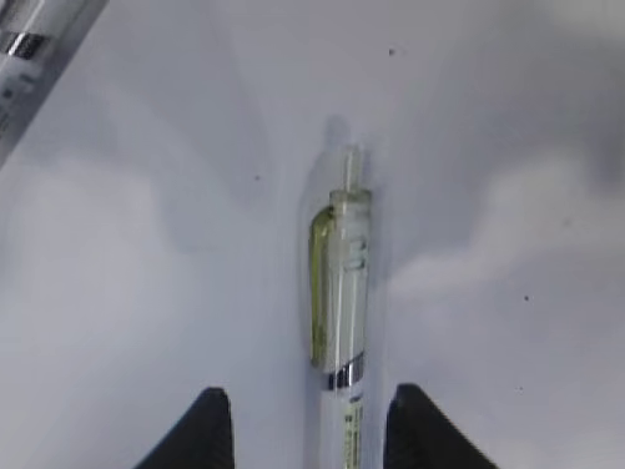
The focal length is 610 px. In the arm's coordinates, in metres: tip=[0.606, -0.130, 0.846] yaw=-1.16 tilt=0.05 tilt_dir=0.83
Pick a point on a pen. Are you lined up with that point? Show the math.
Pen: pixel (341, 225)
Going straight down, the gripper lands at: (306, 310)
Offset right in the picture ≈ 0.009 m
Offset up in the picture ≈ 0.023 m
Picture right, in the arm's axes = (cos(yaw), sin(yaw)) = (cos(-1.16), sin(-1.16)) = (0.399, -0.917)
Picture up, in the arm's axes = (-sin(yaw), cos(yaw)) = (0.917, 0.399)
Move = offset right × picture right + offset up × picture up = 0.009 × (0.399, -0.917) + 0.023 × (0.917, 0.399) = (0.025, 0.001) m
Target = tip + move = (0.606, -0.130) + (0.025, 0.001) = (0.631, -0.129) m
Length of the move = √(0.025² + 0.001²) = 0.025 m
Lined up (within 0.02 m)? 0.025 ≥ 0.02, so no
